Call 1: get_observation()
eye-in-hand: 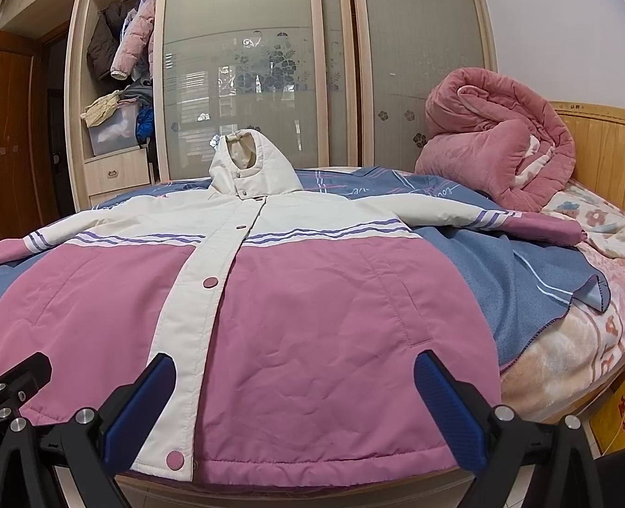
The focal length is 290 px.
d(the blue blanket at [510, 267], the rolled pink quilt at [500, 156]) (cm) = 63
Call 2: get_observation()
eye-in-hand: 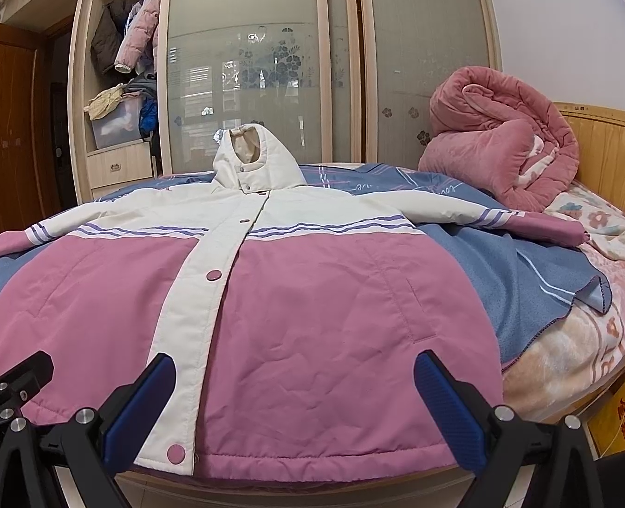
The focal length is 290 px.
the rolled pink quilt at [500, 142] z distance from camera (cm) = 72
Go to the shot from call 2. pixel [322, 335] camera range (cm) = 22
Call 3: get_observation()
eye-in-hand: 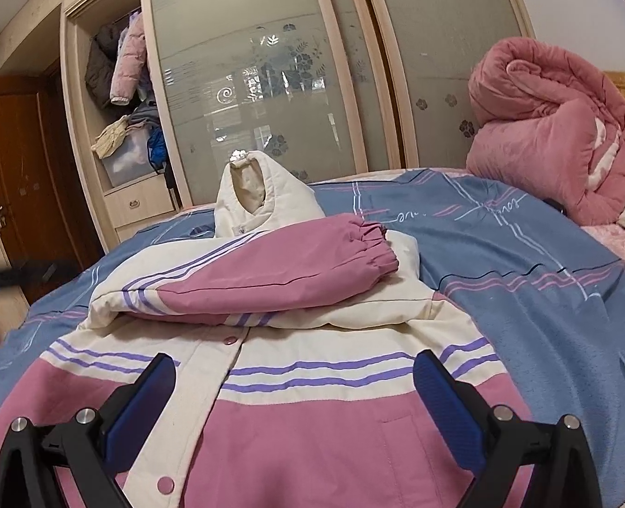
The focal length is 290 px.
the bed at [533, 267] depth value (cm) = 31
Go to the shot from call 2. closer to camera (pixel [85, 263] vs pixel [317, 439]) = pixel [317, 439]
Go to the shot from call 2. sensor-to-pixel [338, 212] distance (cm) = 42
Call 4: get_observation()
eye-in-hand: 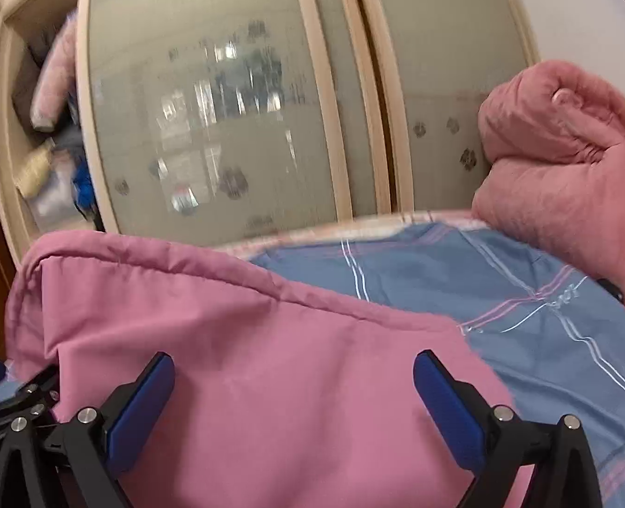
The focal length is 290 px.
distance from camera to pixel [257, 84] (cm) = 73
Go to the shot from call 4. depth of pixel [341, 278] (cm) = 55
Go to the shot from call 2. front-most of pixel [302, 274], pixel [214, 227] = pixel [302, 274]
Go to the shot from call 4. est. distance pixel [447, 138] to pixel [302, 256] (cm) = 69
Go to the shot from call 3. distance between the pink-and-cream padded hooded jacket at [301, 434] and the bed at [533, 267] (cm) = 36
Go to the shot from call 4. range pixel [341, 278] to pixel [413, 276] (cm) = 14
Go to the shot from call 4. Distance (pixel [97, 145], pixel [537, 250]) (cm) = 124
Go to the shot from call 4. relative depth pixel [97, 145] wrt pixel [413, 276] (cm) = 17
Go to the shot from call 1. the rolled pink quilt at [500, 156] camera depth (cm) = 71
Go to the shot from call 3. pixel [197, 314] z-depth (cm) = 29
